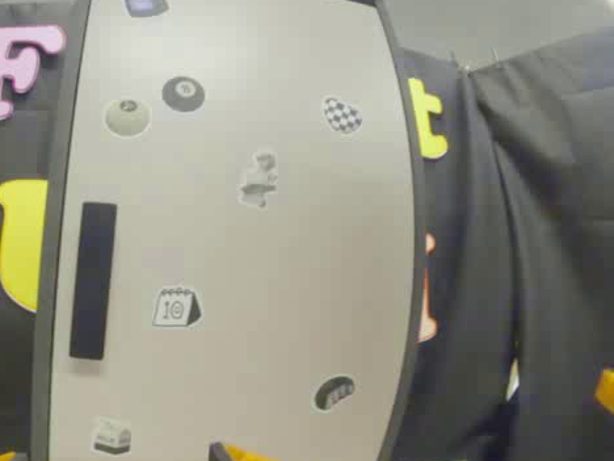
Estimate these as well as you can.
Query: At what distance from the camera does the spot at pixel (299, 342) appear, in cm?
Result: approximately 43.1 cm
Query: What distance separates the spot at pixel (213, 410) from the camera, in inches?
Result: approximately 15.3 in
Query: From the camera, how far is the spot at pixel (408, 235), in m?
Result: approximately 0.491 m
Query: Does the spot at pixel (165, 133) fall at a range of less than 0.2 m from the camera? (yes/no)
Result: no
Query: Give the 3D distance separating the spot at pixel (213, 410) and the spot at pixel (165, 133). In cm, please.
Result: approximately 32.8 cm
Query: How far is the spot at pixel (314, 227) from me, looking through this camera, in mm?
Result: approximately 450 mm
